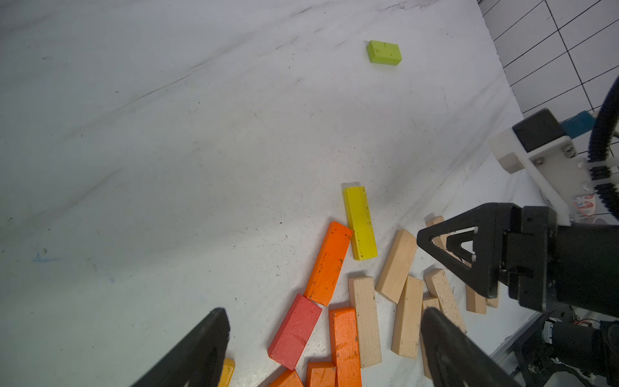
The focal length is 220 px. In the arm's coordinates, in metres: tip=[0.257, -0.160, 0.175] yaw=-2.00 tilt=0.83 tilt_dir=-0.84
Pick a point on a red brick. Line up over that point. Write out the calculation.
Red brick: pixel (294, 330)
Spot straight below the gripper: (261, 283)
Error right in the picture ≈ 0.034 m
Error up in the picture ≈ -0.043 m
Picture right, in the arm's axes = (cos(yaw), sin(yaw)) = (cos(-2.00), sin(-2.00)) = (-0.416, -0.909)
Picture up, in the arm's axes = (-sin(yaw), cos(yaw)) = (0.909, -0.416)
Move = error right × picture right + error up × picture up = 0.034 × (-0.416, -0.909) + (-0.043) × (0.909, -0.416) = (-0.053, -0.013) m
Goal = tip + move = (0.257, -0.160) + (-0.053, -0.013) = (0.204, -0.173) m
Distance to move = √((-0.053)² + (-0.013)²) = 0.055 m
Lined up already (within 0.02 m)? 0.055 ≥ 0.02, so no
